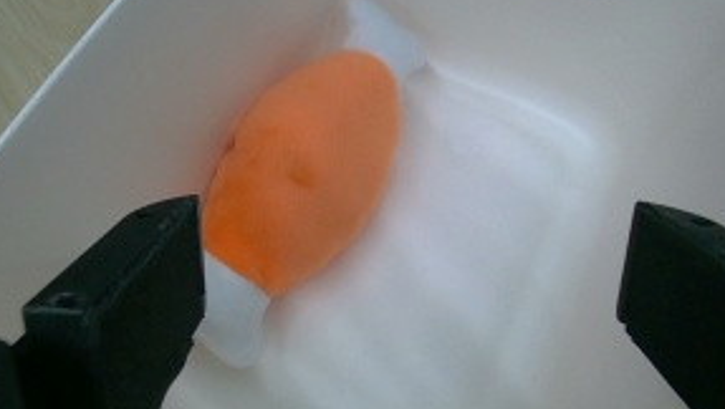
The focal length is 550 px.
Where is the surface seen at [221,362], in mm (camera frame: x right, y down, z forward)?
(-65, 73, 255)

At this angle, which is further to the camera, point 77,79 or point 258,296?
point 258,296

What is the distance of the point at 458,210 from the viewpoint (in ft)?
0.957

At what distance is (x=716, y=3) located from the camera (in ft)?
0.767

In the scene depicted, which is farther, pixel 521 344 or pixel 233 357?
pixel 521 344

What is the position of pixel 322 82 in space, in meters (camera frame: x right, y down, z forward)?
(-0.019, -0.056, 0.251)

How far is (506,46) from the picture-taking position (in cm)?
30.6

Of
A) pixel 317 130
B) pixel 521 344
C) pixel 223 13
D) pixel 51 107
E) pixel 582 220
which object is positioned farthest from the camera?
pixel 582 220

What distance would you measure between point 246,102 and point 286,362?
121mm

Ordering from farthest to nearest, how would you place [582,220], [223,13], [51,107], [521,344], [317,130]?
[582,220], [521,344], [317,130], [223,13], [51,107]

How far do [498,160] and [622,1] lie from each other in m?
0.099

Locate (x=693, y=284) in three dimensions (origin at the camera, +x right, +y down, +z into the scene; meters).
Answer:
(0.049, 0.012, 0.082)

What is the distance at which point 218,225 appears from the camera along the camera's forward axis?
227 millimetres

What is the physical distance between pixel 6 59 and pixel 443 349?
308 millimetres

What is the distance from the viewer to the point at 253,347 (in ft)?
0.773

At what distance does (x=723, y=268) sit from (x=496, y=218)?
8.51 inches

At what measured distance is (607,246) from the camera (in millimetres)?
276

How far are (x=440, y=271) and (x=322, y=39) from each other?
132 mm

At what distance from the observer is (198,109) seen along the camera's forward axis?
0.221 meters

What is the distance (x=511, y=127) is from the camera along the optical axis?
0.314 m

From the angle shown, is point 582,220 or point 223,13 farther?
point 582,220

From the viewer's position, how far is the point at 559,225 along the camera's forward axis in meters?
0.290

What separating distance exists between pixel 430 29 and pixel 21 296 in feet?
0.795
